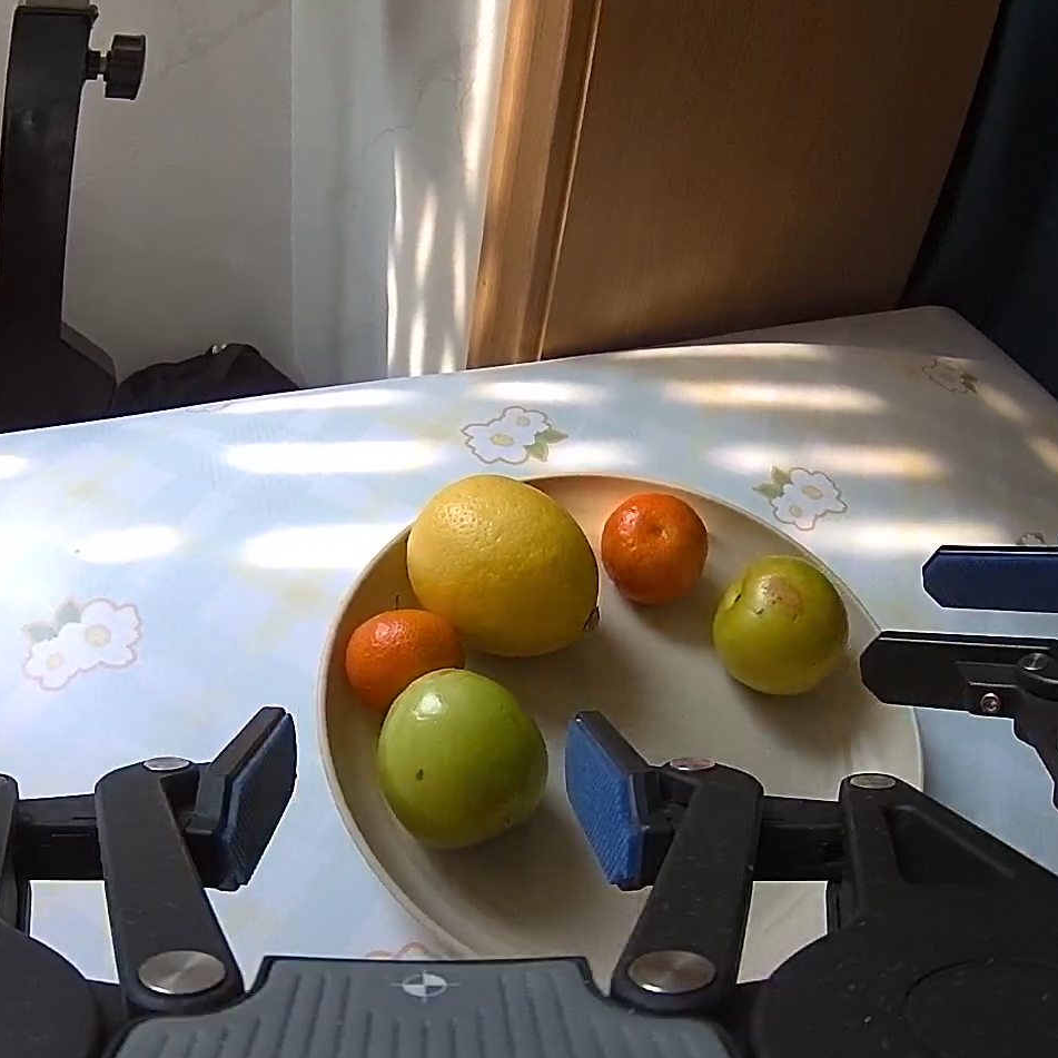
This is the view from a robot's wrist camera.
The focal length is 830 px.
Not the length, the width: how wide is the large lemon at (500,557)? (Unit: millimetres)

63

